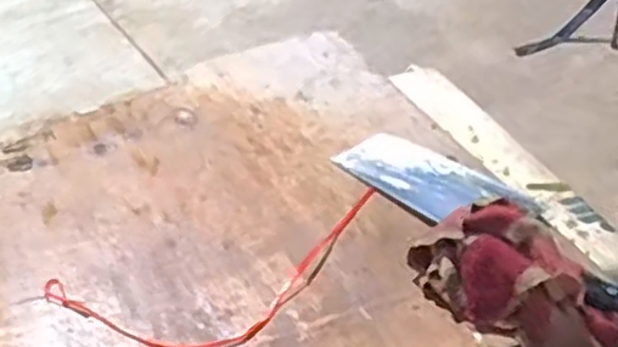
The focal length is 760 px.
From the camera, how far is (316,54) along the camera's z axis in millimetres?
916

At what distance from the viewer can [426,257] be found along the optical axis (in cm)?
60.1

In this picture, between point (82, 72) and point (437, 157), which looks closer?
point (437, 157)

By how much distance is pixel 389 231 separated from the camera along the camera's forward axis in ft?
2.177

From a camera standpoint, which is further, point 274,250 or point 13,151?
point 13,151

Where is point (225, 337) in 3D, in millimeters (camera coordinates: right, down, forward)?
(-61, 122, 559)

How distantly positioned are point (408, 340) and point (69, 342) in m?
0.250

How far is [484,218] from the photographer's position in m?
0.577

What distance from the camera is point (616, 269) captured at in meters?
0.655

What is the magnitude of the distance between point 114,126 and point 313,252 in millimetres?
282

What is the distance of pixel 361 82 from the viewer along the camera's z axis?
873 mm

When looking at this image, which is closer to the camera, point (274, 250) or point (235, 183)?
point (274, 250)

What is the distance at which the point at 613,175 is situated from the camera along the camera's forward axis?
1414 mm

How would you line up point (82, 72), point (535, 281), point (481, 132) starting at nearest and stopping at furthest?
point (535, 281) < point (481, 132) < point (82, 72)

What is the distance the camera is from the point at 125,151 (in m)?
0.749

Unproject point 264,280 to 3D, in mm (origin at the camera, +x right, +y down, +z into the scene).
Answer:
(-35, 85, 609)

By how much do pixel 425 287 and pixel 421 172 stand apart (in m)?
0.149

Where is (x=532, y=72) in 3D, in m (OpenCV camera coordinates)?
(0.439, -0.198, 1.649)

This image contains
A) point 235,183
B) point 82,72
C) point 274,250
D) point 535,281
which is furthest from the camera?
point 82,72

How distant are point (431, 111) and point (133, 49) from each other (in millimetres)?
1147

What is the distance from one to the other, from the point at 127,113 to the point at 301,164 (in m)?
0.206

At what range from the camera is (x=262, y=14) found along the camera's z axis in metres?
1.965

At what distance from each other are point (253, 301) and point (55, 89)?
48.94 inches
